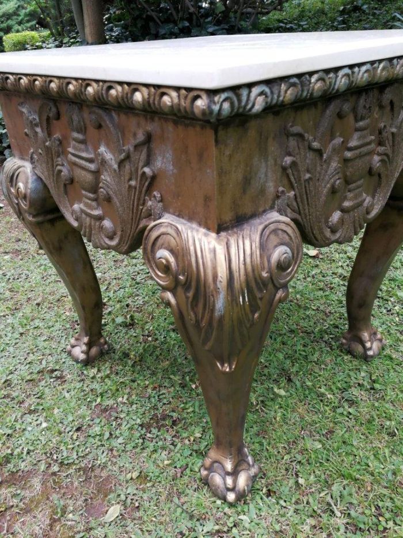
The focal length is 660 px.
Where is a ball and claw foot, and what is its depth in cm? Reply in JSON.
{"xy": [231, 478], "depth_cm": 107.6}
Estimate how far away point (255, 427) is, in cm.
121.6
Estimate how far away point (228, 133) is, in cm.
78.1
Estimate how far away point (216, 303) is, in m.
0.85
